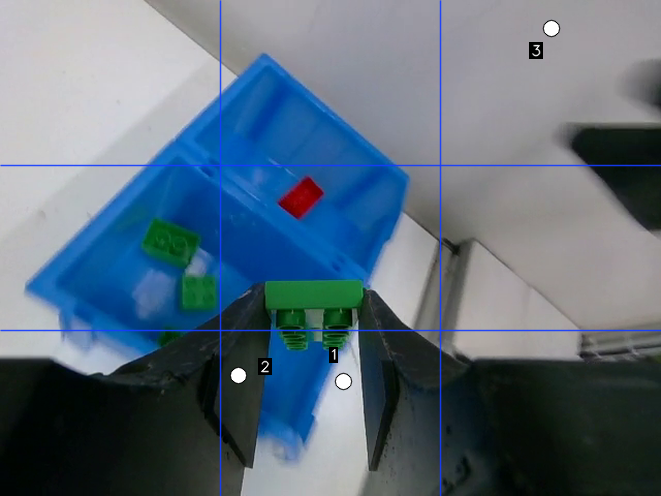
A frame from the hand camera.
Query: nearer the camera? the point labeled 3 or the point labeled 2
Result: The point labeled 2
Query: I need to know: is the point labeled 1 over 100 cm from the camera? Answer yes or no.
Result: No
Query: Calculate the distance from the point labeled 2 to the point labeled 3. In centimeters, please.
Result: Around 45.2 cm
